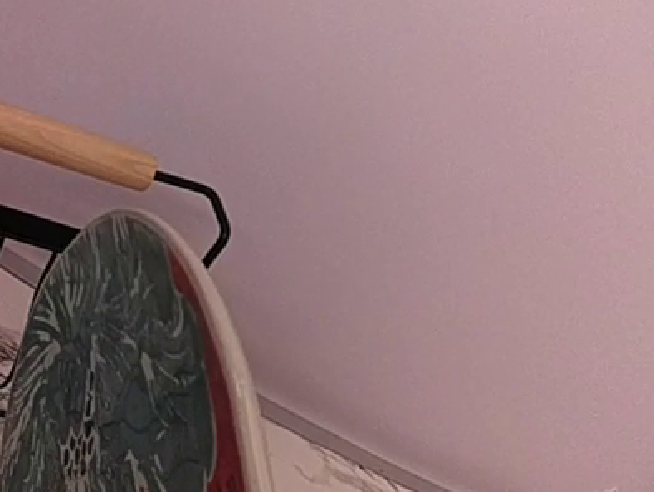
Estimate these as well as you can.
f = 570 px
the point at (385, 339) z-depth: 45.9 cm
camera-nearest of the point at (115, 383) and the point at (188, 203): the point at (115, 383)
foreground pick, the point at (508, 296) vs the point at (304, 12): the point at (304, 12)
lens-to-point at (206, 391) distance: 12.4 cm
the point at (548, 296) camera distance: 43.6 cm
